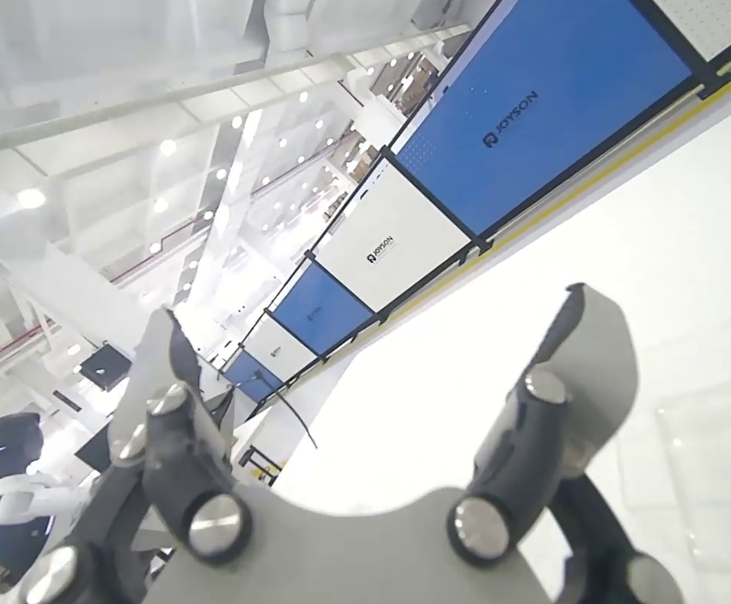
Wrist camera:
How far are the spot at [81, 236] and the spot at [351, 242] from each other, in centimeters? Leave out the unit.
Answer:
678.8
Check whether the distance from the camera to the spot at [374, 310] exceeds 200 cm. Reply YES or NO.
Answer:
YES.
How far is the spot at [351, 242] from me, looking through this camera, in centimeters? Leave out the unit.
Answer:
323.5
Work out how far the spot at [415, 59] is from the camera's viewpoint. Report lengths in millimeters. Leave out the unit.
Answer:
10133
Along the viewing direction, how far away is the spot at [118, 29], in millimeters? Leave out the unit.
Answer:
5816
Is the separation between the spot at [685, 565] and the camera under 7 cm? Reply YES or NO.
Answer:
NO.
